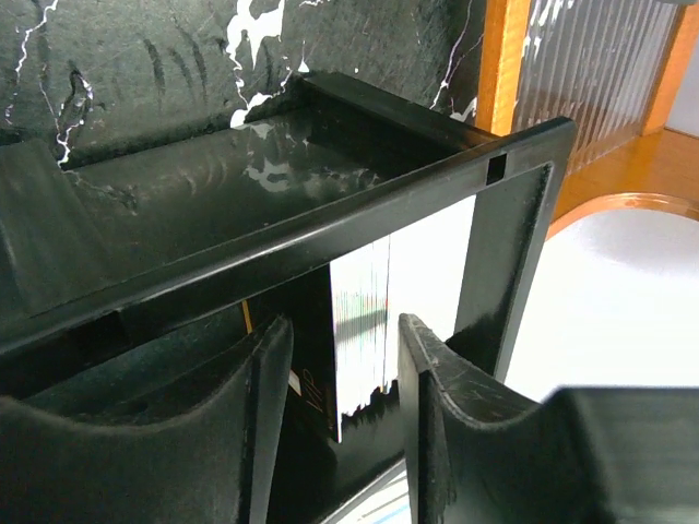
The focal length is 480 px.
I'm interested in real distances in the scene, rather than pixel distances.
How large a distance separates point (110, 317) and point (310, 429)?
0.12 meters

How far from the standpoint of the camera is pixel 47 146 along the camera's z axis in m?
0.12

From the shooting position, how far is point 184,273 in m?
0.07

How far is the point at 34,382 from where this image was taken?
0.07 metres

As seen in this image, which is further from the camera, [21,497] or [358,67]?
[358,67]

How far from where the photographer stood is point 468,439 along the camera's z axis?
0.05m

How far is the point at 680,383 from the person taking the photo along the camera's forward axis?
30.5 centimetres

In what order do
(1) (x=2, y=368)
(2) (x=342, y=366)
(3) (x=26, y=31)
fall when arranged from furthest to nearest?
1. (2) (x=342, y=366)
2. (3) (x=26, y=31)
3. (1) (x=2, y=368)

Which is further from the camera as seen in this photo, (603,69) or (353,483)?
(603,69)

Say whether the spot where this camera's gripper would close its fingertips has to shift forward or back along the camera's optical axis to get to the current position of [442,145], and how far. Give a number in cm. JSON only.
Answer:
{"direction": "back", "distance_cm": 2.7}

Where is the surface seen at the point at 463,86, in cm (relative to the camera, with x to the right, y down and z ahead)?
(5.0, -7.7, 20.6)

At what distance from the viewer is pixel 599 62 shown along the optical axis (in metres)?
0.25

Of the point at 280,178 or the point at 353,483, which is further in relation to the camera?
the point at 353,483

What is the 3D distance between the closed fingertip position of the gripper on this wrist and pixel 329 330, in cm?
1.4

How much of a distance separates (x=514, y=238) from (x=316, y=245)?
8.3cm

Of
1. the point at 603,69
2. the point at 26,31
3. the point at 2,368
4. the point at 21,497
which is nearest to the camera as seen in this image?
the point at 21,497

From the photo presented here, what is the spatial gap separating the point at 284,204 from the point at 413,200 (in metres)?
0.03

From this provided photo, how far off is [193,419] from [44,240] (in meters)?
0.05

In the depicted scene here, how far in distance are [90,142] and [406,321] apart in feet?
0.32

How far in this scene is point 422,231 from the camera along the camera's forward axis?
13.8 centimetres

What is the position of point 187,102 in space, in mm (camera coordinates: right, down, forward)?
(-47, -46, 139)

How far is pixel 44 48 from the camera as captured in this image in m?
0.11

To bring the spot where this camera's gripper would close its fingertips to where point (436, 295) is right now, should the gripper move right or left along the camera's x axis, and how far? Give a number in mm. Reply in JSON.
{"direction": "right", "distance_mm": 32}

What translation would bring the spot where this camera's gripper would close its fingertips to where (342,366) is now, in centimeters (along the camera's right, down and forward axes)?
(0.0, 1.3, -0.2)

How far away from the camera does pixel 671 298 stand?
1.002 feet

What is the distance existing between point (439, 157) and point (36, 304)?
0.308 ft

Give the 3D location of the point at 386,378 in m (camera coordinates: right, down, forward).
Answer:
(0.013, 0.042, 0.171)
